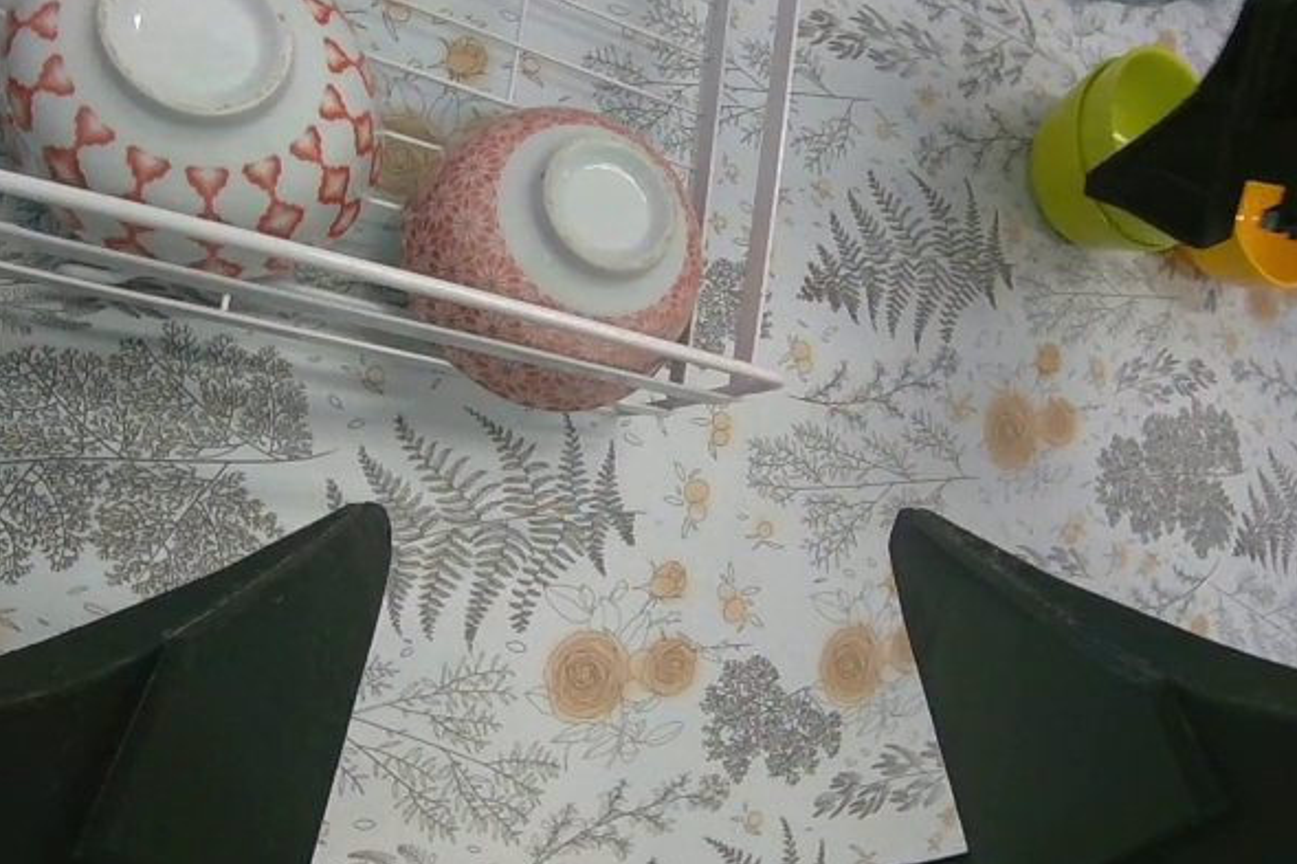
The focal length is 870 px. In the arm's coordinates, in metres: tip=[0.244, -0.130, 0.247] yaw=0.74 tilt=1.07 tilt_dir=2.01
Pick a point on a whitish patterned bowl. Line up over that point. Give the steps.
Whitish patterned bowl: pixel (172, 69)
Spot straight below the gripper: (385, 524)
Error right in the image ≈ -0.081 m
Error up in the image ≈ 0.124 m
Image right, in the arm's axes = (cos(yaw), sin(yaw)) = (cos(0.74), sin(0.74)) = (0.738, 0.674)
Image up, in the arm's axes = (-sin(yaw), cos(yaw)) = (-0.674, 0.738)
Move = error right × image right + error up × image up = -0.081 × (0.738, 0.674) + 0.124 × (-0.674, 0.738) = (-0.143, 0.037) m
Goal = tip + move = (0.244, -0.130) + (-0.143, 0.037) = (0.101, -0.093) m
Distance to move = √((-0.143)² + 0.037²) = 0.148 m
Lined up to begin with (within 0.02 m)? 0.148 ≥ 0.02, so no
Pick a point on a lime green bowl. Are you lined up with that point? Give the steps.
Lime green bowl: pixel (1056, 163)
Spot straight below the gripper: (385, 524)
Error right in the image ≈ 0.354 m
Error up in the image ≈ 0.204 m
Image right, in the arm's axes = (cos(yaw), sin(yaw)) = (cos(0.74), sin(0.74)) = (0.738, 0.674)
Image up, in the arm's axes = (-sin(yaw), cos(yaw)) = (-0.674, 0.738)
Move = error right × image right + error up × image up = 0.354 × (0.738, 0.674) + 0.204 × (-0.674, 0.738) = (0.124, 0.389) m
Goal = tip + move = (0.244, -0.130) + (0.124, 0.389) = (0.368, 0.259) m
Distance to move = √(0.124² + 0.389²) = 0.408 m
Lined up (within 0.02 m)? 0.408 ≥ 0.02, so no
